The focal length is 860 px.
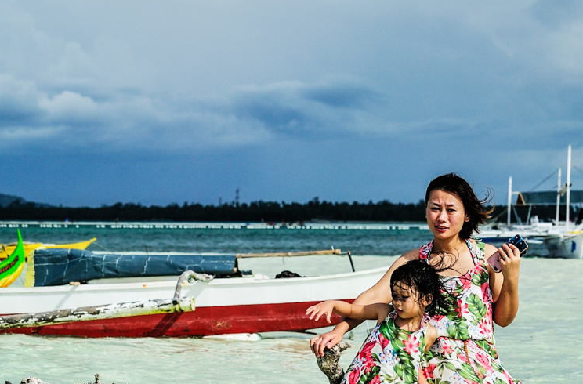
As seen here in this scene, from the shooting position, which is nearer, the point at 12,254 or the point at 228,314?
the point at 228,314

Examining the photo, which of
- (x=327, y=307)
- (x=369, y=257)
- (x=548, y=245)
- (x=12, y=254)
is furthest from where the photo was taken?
(x=369, y=257)

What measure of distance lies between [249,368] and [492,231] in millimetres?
40096

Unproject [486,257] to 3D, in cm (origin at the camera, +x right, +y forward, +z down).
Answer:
(98, 457, 34)

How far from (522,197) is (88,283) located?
181 feet

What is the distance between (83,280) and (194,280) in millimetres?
2311

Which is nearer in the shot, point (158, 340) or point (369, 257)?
point (158, 340)

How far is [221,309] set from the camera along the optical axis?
495 inches

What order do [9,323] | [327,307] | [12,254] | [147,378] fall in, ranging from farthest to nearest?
1. [12,254]
2. [9,323]
3. [147,378]
4. [327,307]

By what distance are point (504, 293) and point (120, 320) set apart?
852 cm

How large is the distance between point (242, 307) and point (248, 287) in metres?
0.33

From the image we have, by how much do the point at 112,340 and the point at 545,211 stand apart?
238 ft

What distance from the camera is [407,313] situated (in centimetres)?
429

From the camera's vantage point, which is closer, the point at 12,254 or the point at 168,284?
the point at 168,284

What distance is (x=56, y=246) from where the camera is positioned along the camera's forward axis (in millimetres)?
19668

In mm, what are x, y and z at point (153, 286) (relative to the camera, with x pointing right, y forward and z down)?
(-2015, 12486, 1388)

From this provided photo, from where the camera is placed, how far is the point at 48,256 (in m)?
14.1

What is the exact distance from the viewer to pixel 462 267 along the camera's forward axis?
4501 millimetres

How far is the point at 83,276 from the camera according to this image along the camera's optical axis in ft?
44.7

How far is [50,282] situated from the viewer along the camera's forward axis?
44.6 ft

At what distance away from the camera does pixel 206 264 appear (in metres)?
13.7

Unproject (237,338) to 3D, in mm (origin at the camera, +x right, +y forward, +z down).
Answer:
(-797, 12677, 2171)

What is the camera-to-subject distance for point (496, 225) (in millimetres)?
56714
